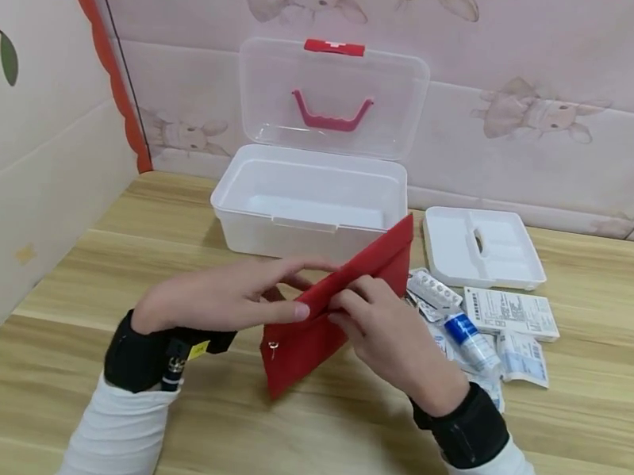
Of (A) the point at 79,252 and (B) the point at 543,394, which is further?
(A) the point at 79,252

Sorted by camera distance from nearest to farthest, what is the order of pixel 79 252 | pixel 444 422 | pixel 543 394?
pixel 444 422, pixel 543 394, pixel 79 252

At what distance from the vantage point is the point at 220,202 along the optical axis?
1.836 feet

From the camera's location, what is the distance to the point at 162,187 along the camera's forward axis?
723 mm

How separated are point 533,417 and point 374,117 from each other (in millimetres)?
510

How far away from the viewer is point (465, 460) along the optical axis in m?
0.313

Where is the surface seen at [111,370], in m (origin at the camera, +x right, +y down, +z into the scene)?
(-0.159, 0.115, 0.309)

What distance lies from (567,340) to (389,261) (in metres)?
0.295

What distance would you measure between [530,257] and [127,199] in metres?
0.683

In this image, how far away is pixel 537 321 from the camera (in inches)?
20.35

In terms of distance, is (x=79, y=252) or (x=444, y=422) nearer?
(x=444, y=422)

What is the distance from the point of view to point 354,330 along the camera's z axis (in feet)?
1.207

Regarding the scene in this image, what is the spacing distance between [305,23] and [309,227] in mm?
323

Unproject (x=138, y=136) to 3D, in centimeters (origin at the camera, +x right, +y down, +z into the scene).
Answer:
(-32.0, -20.0, 69.6)

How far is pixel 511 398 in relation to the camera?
18.35 inches

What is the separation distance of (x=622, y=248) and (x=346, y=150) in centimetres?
53.1

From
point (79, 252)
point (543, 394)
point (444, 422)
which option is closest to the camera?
point (444, 422)

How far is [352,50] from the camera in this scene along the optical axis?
50.6 cm

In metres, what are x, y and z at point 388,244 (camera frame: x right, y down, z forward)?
(0.085, 0.009, 0.444)

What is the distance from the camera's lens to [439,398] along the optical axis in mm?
318

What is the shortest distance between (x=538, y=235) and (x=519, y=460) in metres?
0.475

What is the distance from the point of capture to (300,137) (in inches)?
25.36
